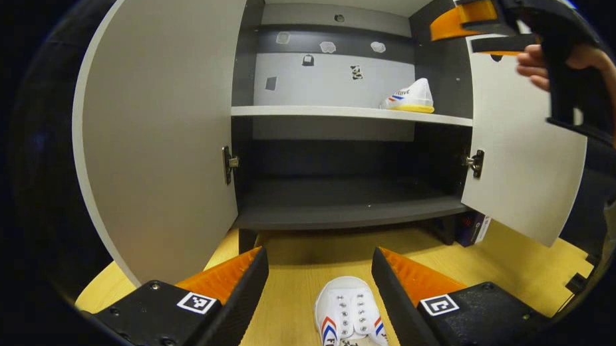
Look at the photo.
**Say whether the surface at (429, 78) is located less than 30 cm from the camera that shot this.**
No.

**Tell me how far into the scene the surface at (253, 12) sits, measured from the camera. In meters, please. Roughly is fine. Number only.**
0.35

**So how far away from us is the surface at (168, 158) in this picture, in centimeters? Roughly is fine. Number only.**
15

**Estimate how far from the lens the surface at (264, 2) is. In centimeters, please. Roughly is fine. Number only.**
42

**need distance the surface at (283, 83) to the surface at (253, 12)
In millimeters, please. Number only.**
243

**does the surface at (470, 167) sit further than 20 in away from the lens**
No.

